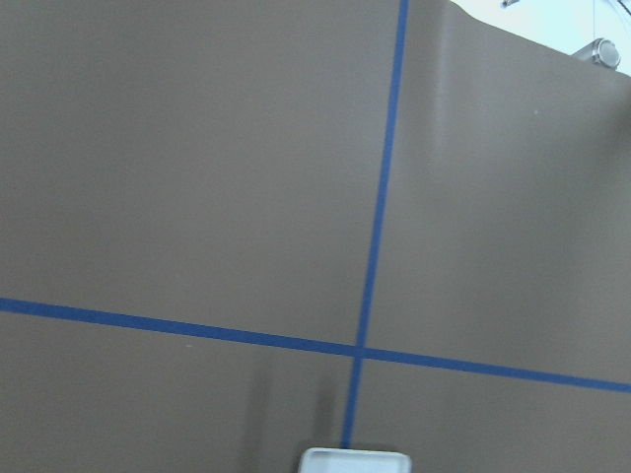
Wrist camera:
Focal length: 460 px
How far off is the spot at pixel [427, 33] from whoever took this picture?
Looks like 52.0 cm.
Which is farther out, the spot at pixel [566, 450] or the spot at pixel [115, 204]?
Looks like the spot at pixel [566, 450].
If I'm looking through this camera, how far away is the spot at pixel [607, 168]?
Close to 58.4 cm.
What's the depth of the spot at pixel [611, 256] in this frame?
Maybe 56.5 cm.
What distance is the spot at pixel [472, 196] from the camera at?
The spot at pixel [472, 196] sits about 50.8 cm away.
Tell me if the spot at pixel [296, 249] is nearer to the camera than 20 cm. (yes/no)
no
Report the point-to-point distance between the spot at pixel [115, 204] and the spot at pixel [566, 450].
I get 52.8 cm.
